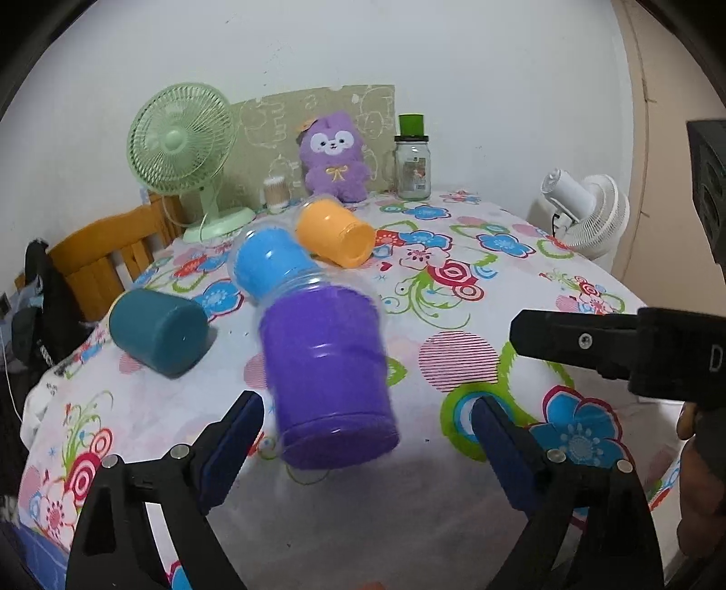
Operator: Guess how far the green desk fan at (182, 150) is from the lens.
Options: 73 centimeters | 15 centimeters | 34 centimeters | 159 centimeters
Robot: 34 centimeters
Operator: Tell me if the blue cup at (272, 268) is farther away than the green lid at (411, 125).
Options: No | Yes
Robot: No
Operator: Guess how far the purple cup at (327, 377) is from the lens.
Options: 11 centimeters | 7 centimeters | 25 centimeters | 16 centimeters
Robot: 11 centimeters
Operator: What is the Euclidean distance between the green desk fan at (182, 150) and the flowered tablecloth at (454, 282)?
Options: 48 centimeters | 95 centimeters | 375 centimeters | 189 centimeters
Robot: 48 centimeters
